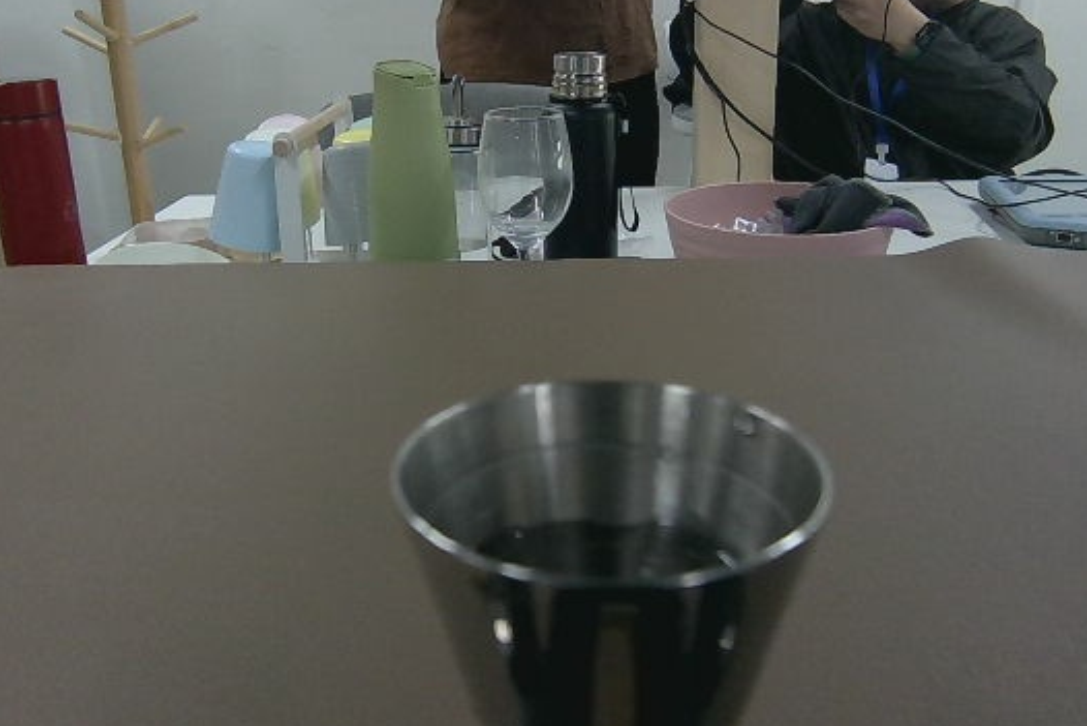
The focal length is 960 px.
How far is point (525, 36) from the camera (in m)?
1.608
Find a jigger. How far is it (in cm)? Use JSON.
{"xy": [612, 534], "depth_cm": 21.2}
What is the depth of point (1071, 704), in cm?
26.8
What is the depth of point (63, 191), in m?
0.814
